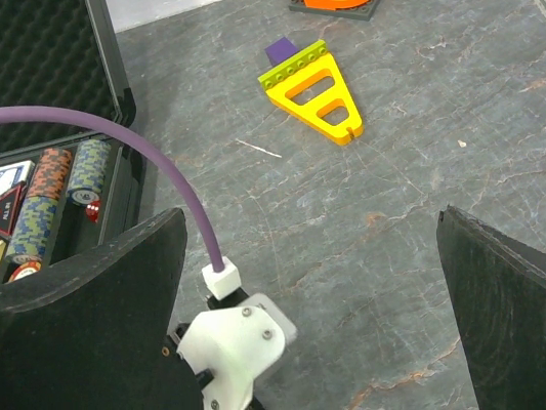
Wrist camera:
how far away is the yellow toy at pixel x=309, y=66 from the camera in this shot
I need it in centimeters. 55.7 cm
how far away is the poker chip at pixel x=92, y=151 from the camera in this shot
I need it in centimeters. 50.0 cm
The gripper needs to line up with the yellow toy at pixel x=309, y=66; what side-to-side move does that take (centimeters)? 0.5 cm to the left
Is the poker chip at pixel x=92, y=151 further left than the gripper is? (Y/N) Y
